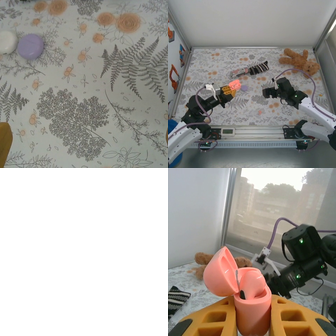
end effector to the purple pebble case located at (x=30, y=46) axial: 197 millimetres
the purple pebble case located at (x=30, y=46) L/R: left
